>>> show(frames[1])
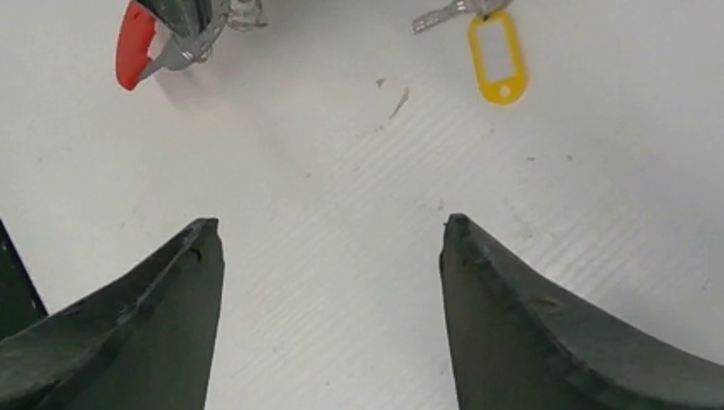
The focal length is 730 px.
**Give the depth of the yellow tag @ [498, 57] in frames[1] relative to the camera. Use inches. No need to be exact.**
Its depth is about 14 inches.

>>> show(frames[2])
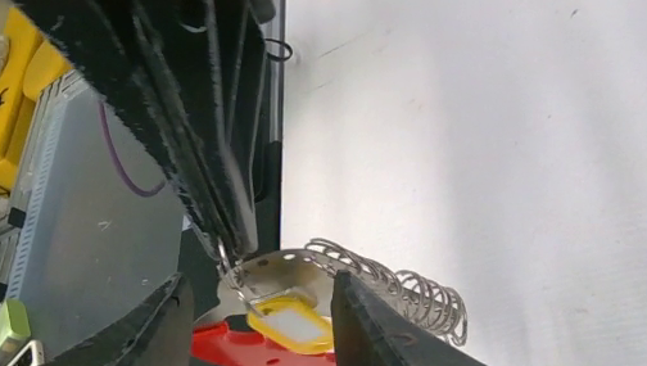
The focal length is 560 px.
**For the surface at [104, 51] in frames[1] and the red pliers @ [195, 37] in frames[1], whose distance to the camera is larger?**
The surface at [104, 51] in frames[1] sits farther back.

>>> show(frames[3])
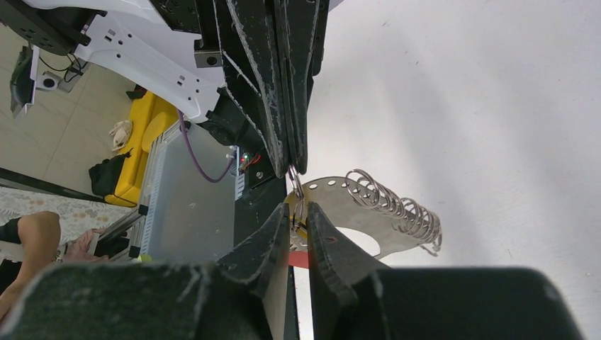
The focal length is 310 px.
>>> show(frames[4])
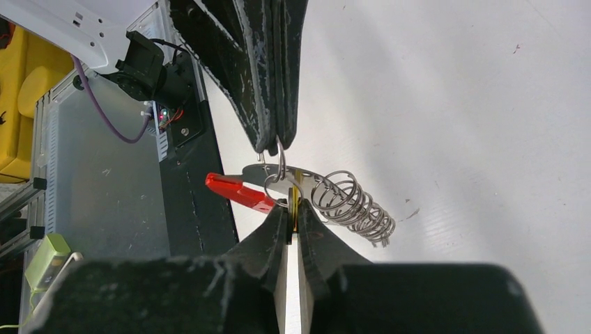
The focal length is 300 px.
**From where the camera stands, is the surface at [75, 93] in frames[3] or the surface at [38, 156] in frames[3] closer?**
The surface at [38, 156] in frames[3] is the nearer one.

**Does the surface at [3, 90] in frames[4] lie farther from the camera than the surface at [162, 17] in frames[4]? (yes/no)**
Yes

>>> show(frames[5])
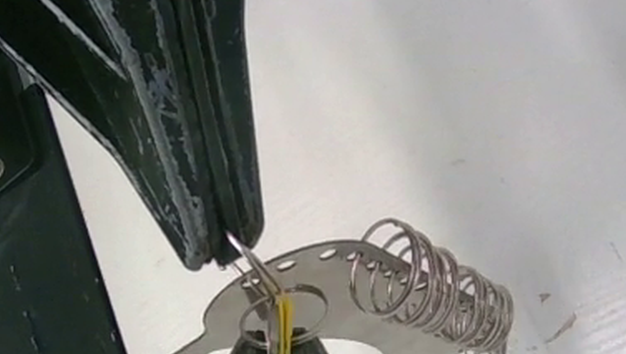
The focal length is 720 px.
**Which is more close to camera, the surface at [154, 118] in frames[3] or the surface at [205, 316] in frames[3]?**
The surface at [205, 316] in frames[3] is in front.

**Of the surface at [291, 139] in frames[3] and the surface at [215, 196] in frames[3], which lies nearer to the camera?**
I'd say the surface at [291, 139] in frames[3].

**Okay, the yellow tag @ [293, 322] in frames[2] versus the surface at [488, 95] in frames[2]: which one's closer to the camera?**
the yellow tag @ [293, 322] in frames[2]

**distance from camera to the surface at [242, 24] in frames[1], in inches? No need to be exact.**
I'd say 16 inches.

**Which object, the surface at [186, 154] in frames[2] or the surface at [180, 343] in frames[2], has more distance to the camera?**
It would be the surface at [186, 154] in frames[2].

